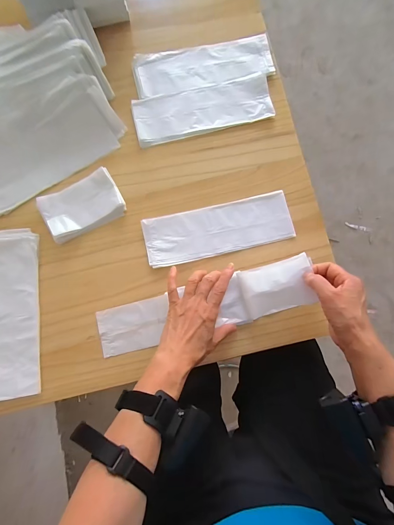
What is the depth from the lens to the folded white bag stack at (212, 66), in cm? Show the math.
Edges: (134, 77), (271, 54)
Physical span across the line of sight: about 25.6 cm
Span in the image = sqrt((271 - 134)^2 + (77 - 54)^2) = 139 px
Focal length: about 270 px
Distance = focal length * physical span / span in the image = 270 * 25.6 / 139 = 49.7 cm
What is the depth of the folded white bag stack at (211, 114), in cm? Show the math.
Edges: (134, 126), (270, 96)
Physical span across the line of sight: about 25.1 cm
Span in the image = sqrt((270 - 134)^2 + (126 - 96)^2) = 139 px
Distance = focal length * physical span / span in the image = 270 * 25.1 / 139 = 48.8 cm
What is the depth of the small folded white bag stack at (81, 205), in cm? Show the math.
Edges: (45, 223), (117, 188)
Physical span across the line of sight: about 13.6 cm
Span in the image = sqrt((117 - 45)^2 + (223 - 188)^2) = 80 px
Distance = focal length * physical span / span in the image = 270 * 13.6 / 80 = 45.9 cm
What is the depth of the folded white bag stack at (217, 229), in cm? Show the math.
Edges: (145, 245), (290, 214)
Physical span across the line of sight: about 25.3 cm
Span in the image = sqrt((290 - 145)^2 + (245 - 214)^2) = 148 px
Distance = focal length * physical span / span in the image = 270 * 25.3 / 148 = 46.2 cm
